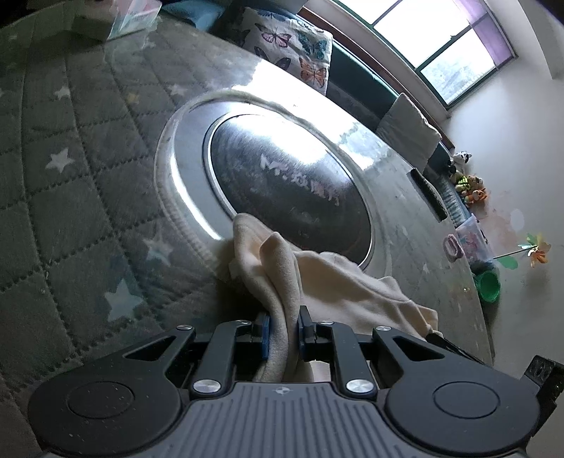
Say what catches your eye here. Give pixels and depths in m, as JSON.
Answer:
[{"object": "dark round inset plate", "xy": [286, 190], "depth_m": 0.273}]

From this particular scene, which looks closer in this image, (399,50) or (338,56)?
(338,56)

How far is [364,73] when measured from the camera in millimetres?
1522

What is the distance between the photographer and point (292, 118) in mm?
366

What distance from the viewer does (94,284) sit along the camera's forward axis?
0.123m

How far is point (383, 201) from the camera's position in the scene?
408mm

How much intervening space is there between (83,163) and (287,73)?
18.76 inches

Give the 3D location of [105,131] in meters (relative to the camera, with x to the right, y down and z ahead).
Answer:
(-0.151, -0.098, 0.168)

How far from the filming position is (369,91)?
1.634m

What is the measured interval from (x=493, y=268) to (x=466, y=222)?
437mm

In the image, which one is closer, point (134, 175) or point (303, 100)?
point (134, 175)

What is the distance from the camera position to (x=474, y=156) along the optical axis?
6.665 ft

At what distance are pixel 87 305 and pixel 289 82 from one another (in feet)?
1.653

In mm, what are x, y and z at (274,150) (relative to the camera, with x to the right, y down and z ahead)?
(-11, -116, 297)

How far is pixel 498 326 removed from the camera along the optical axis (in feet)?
4.756

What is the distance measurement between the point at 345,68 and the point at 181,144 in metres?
1.808

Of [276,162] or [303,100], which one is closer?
[276,162]

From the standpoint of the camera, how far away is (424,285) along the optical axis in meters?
0.364
